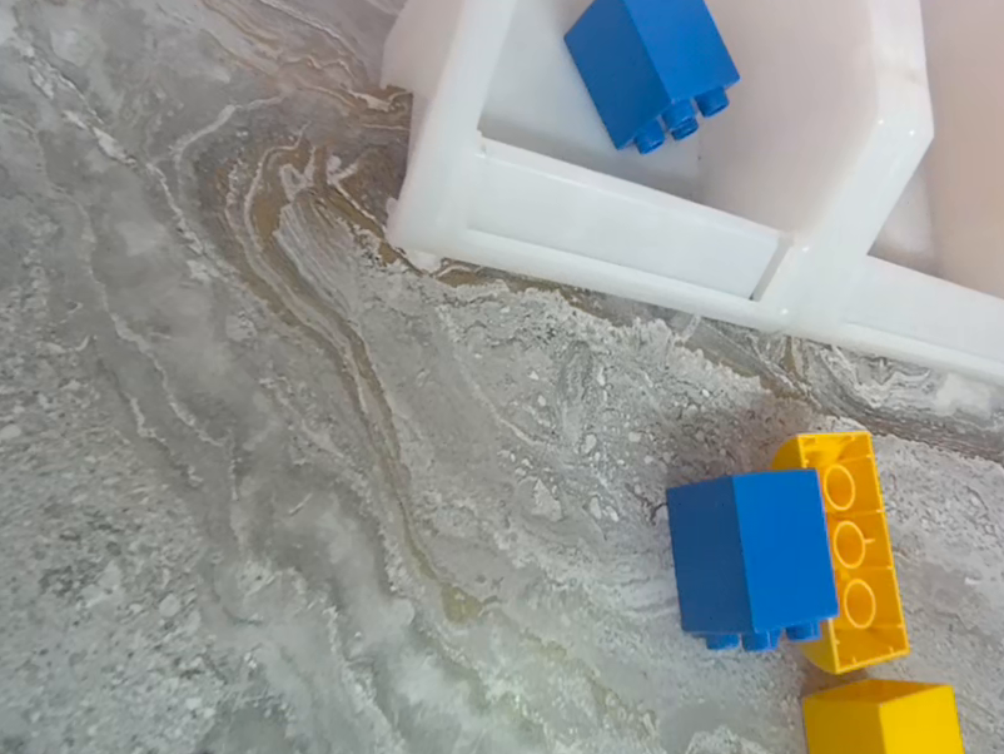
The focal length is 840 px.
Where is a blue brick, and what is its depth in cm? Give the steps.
Location: (750, 532)
Endpoints: (675, 573), (828, 551)
Apparent size = √((828 − 675)² + (573 − 551)²) = 155 px
Physical size ≈ 4.3 cm
Depth = focal length × physical size ÷ apparent size = 840 × 4.3 ÷ 155 = 23.3 cm
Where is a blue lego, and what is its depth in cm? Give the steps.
Location: (650, 51)
Endpoints: (587, 87), (716, 27)
Apparent size = √((716 − 587)² + (87 − 27)²) = 142 px
Physical size ≈ 4.3 cm
Depth = focal length × physical size ÷ apparent size = 840 × 4.3 ÷ 142 = 25.4 cm
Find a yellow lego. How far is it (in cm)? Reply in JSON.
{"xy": [883, 730], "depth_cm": 23.1}
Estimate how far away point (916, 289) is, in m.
0.268
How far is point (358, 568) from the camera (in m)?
0.199
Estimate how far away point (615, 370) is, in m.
0.252
